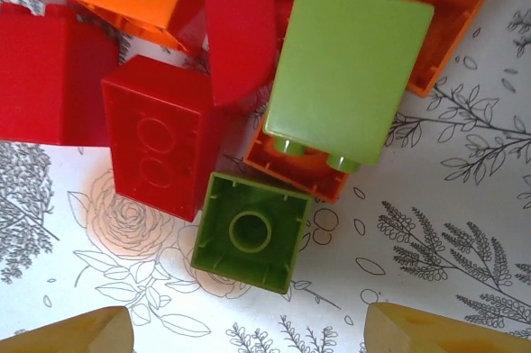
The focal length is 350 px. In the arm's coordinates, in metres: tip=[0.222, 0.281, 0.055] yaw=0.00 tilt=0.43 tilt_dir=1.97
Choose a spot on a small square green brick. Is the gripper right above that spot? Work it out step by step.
Small square green brick: at (251, 231)
Spot straight below the gripper: (257, 298)
Gap right in the picture ≈ -0.003 m
Gap up in the picture ≈ 0.020 m
Picture right, in the arm's axes = (cos(yaw), sin(yaw)) = (cos(0.00), sin(0.00)) = (1.000, 0.000)
Picture up, in the arm's axes = (-sin(yaw), cos(yaw)) = (0.000, 1.000)
Move = gap right × picture right + gap up × picture up = -0.003 × (1.000, 0.000) + 0.020 × (0.000, 1.000) = (-0.003, 0.020) m
Target = tip + move = (0.222, 0.281) + (-0.003, 0.020) = (0.219, 0.301) m
Distance to move = √((-0.003)² + 0.020²) = 0.02022 m
Lined up (within 0.02 m)? 0.02022 ≥ 0.02, so no
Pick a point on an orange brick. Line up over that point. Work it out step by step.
Orange brick: at (301, 171)
Spot straight below the gripper: (257, 298)
Gap right in the picture ≈ 0.014 m
Gap up in the picture ≈ 0.039 m
Picture right, in the arm's axes = (cos(yaw), sin(yaw)) = (cos(0.00), sin(0.00)) = (1.000, 0.000)
Picture up, in the arm's axes = (-sin(yaw), cos(yaw)) = (0.000, 1.000)
Move = gap right × picture right + gap up × picture up = 0.014 × (1.000, 0.000) + 0.039 × (0.000, 1.000) = (0.014, 0.039) m
Target = tip + move = (0.222, 0.281) + (0.014, 0.039) = (0.236, 0.320) m
Distance to move = √(0.014² + 0.039²) = 0.041 m
Already lined up (within 0.02 m)? 0.041 ≥ 0.02, so no
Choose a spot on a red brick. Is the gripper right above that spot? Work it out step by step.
Red brick: at (157, 147)
Spot straight below the gripper: (257, 298)
Gap right in the picture ≈ -0.031 m
Gap up in the picture ≈ 0.048 m
Picture right, in the arm's axes = (cos(yaw), sin(yaw)) = (cos(0.00), sin(0.00)) = (1.000, 0.000)
Picture up, in the arm's axes = (-sin(yaw), cos(yaw)) = (0.000, 1.000)
Move = gap right × picture right + gap up × picture up = -0.031 × (1.000, 0.000) + 0.048 × (0.000, 1.000) = (-0.031, 0.048) m
Target = tip + move = (0.222, 0.281) + (-0.031, 0.048) = (0.191, 0.329) m
Distance to move = √((-0.031)² + 0.048²) = 0.057 m
Lined up (within 0.02 m)? 0.057 ≥ 0.02, so no
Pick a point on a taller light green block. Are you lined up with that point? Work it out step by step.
Taller light green block: at (346, 70)
Spot straight below the gripper: (257, 298)
Gap right in the picture ≈ 0.025 m
Gap up in the picture ≈ 0.064 m
Picture right, in the arm's axes = (cos(yaw), sin(yaw)) = (cos(0.00), sin(0.00)) = (1.000, 0.000)
Picture up, in the arm's axes = (-sin(yaw), cos(yaw)) = (0.000, 1.000)
Move = gap right × picture right + gap up × picture up = 0.025 × (1.000, 0.000) + 0.064 × (0.000, 1.000) = (0.025, 0.064) m
Target = tip + move = (0.222, 0.281) + (0.025, 0.064) = (0.247, 0.345) m
Distance to move = √(0.025² + 0.064²) = 0.069 m
Lined up (within 0.02 m)? 0.069 ≥ 0.02, so no
